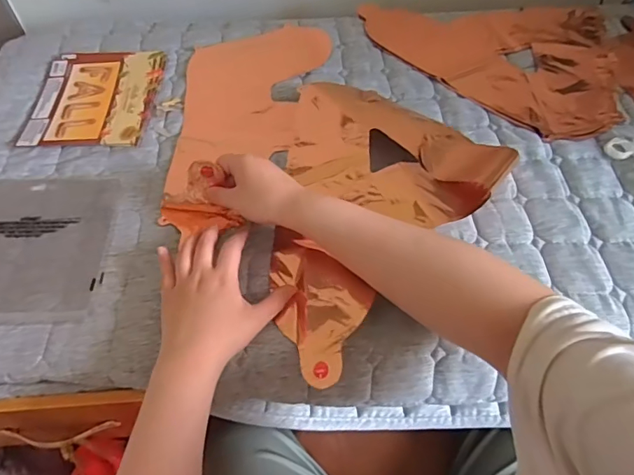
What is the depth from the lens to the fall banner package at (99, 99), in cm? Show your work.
Opposite edges: (15, 145), (164, 54)
Actual size across the line of sight ≈ 25.7 cm
Size in the image = √((164 - 15)² + (145 - 54)²) = 175 px
Focal length ≈ 470 px
Depth = focal length × actual size / size in the image = 470 × 25.7 / 175 = 69.0 cm
